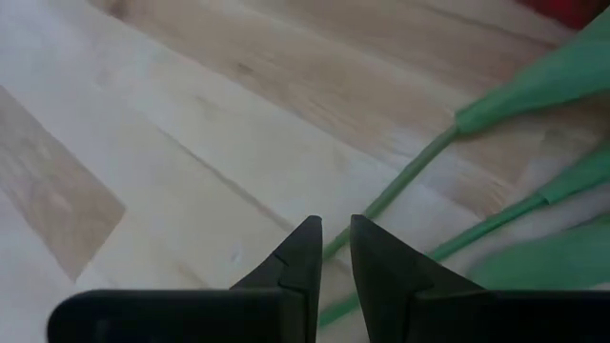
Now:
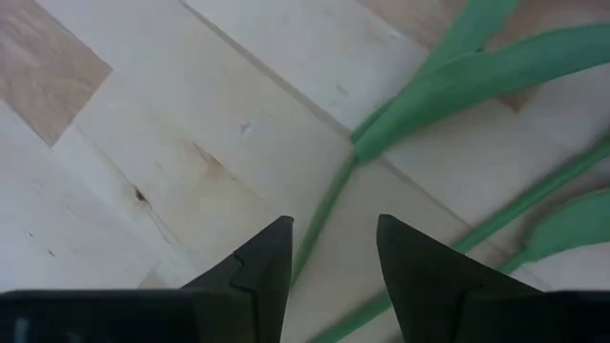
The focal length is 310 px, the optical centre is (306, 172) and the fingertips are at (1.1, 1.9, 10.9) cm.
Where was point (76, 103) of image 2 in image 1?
[98, 241]
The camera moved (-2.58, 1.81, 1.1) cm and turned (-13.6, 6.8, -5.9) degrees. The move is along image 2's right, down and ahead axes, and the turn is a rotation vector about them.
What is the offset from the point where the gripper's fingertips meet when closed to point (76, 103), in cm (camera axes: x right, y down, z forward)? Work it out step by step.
Same point in image 1: (98, 241)
Lens distortion: small
With the camera's turn undone = (98, 241) rotated by (13.6, -6.8, 5.9) degrees = (41, 144)
Parallax in y = 144 - 103 = 41 px
Pixels from centre = 144 - 172 = -28 px
Depth = (focal length * move down - pixels from centre * move ahead) / parallax = (310 * 1.81 - (-28) * 1.1) / 41 = (561.1 - (-30.8)) / 41 = 591.9 / 41 = 14.4 cm
Right of the camera = (x - centre x) * depth / focal length = (76 - 306) * 14.4 / 310 = -10.7 cm
Down from the camera = (y - centre y) * depth / focal length = (103 - 172) * 14.4 / 310 = -3.2 cm
Offset = (right, down, depth) - fingertips = (-10.7, -3.2, 14.4) - (1.1, 1.9, 10.9) = (-11.8, -5.1, 3.5) cm
Between the fingers? no
